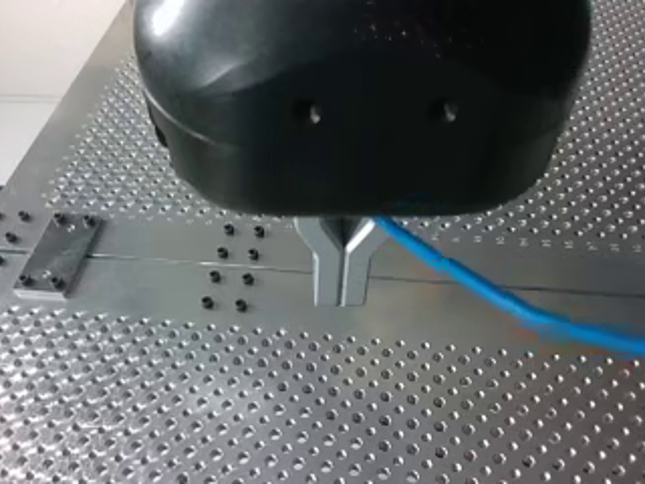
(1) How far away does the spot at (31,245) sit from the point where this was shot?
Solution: 58.4 cm
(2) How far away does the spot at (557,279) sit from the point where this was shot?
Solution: 54.7 cm
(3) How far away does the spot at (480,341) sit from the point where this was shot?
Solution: 50.2 cm
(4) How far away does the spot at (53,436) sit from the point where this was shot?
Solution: 44.7 cm
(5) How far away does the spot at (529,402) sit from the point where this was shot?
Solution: 46.4 cm
